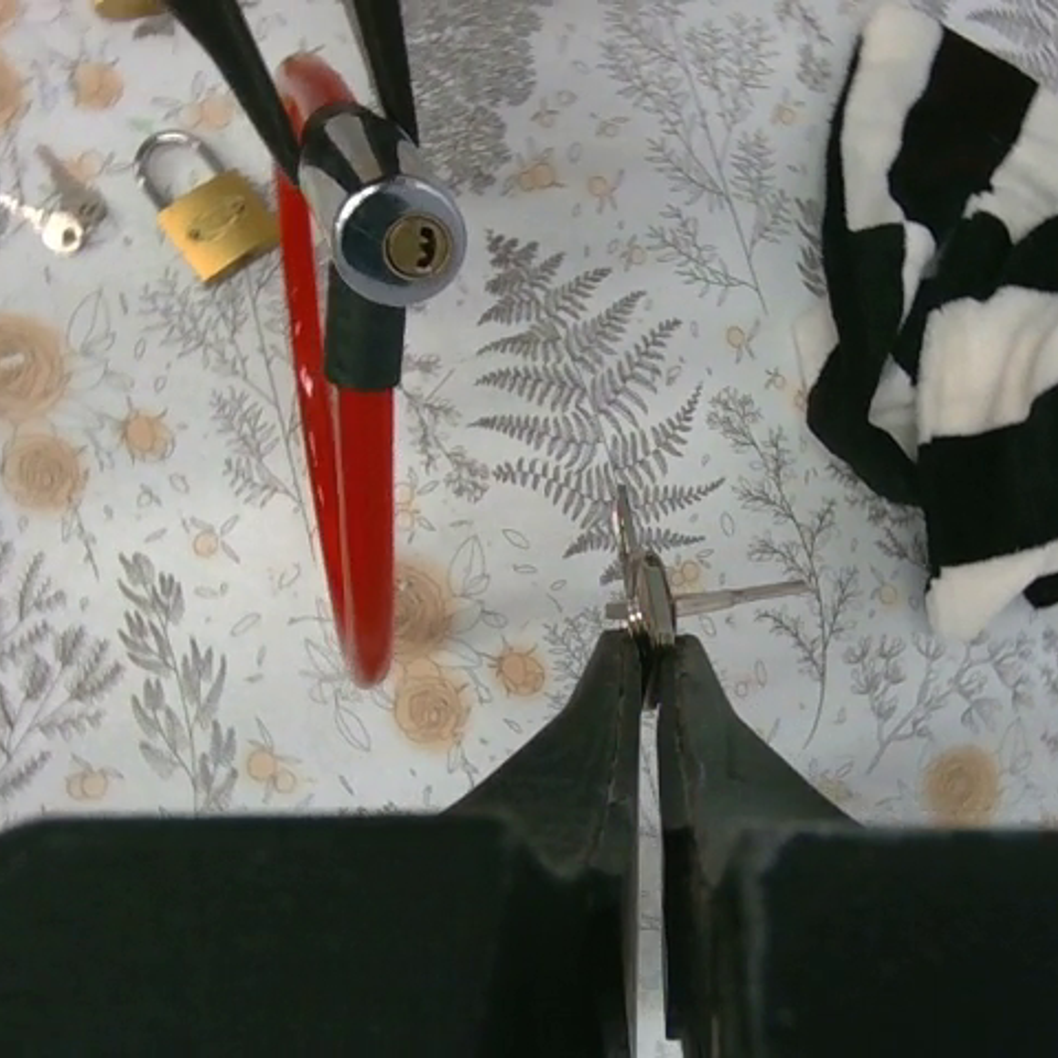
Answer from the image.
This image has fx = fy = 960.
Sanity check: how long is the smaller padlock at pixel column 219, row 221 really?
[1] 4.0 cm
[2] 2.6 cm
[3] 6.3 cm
3

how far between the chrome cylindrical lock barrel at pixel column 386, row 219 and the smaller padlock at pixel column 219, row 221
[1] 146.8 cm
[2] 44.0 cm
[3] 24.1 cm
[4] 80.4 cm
3

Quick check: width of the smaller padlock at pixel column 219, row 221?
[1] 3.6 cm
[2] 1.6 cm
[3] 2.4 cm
1

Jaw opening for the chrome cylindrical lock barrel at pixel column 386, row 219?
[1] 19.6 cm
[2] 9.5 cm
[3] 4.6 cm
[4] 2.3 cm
4

